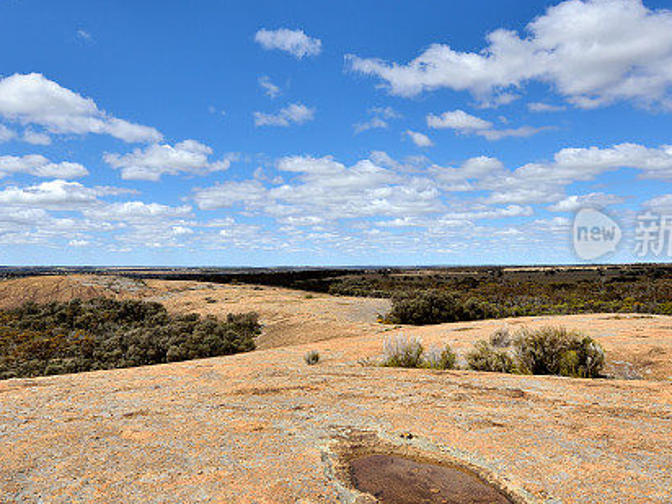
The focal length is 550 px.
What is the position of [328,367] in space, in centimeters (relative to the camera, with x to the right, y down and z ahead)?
(-23, 245, 1168)

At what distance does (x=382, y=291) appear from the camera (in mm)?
56177

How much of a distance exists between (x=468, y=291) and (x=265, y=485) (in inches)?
1958

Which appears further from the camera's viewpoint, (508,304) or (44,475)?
(508,304)

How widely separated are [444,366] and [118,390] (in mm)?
6538

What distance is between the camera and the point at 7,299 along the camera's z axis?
42.0m

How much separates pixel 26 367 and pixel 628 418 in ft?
66.3

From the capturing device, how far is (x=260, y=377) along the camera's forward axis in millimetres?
10178

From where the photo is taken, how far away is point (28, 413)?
7.36 m

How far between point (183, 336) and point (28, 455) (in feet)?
63.9

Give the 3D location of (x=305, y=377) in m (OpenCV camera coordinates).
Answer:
(-0.62, 2.32, 10.17)

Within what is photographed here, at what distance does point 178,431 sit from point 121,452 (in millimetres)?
908

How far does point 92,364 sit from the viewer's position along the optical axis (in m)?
20.8

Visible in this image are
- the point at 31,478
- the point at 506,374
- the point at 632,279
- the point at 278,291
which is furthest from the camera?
the point at 632,279

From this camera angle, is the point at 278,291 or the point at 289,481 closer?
the point at 289,481

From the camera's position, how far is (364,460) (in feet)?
18.7

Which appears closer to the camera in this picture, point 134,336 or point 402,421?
point 402,421

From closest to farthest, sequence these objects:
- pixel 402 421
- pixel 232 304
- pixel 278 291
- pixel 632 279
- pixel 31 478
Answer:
1. pixel 31 478
2. pixel 402 421
3. pixel 232 304
4. pixel 278 291
5. pixel 632 279

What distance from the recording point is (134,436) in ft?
20.7

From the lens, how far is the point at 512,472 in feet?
18.0

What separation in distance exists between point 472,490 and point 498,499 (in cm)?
25

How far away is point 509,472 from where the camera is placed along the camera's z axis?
18.0ft

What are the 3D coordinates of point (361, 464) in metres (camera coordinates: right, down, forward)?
(0.21, 2.11, 5.60)
